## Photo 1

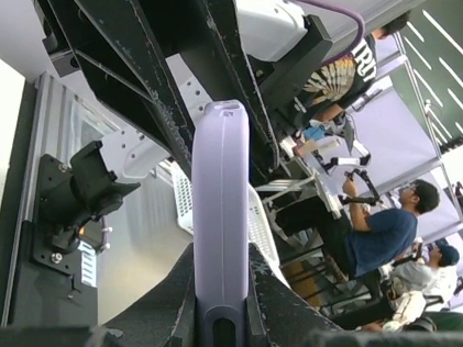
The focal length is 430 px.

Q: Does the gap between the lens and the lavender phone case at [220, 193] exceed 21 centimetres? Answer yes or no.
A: No.
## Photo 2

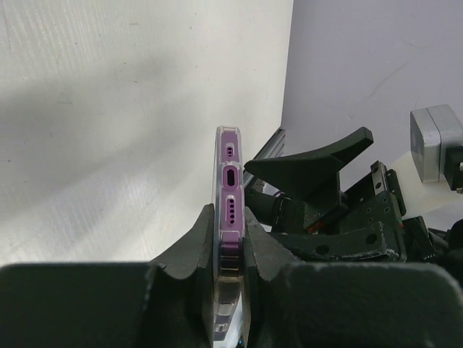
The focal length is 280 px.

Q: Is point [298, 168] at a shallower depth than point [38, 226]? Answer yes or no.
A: No.
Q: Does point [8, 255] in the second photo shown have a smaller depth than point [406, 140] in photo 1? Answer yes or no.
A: Yes.
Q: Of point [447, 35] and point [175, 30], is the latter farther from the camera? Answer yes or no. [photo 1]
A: No.
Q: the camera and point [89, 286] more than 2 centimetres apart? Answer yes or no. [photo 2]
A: Yes.
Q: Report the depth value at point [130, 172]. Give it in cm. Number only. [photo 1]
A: 53.5
